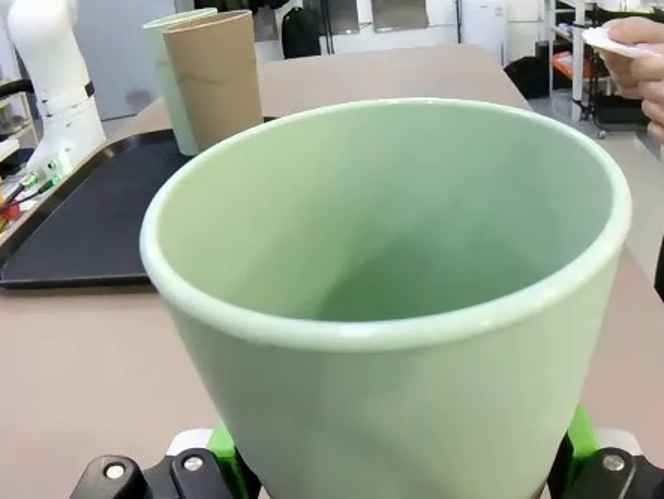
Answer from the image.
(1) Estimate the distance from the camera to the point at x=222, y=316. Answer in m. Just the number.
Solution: 0.066
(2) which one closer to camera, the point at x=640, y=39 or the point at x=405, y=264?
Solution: point at x=405, y=264
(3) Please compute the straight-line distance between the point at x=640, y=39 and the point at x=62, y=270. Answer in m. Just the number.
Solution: 0.567
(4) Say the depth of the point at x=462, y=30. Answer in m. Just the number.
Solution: 3.777
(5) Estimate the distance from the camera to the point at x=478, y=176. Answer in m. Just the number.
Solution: 0.115
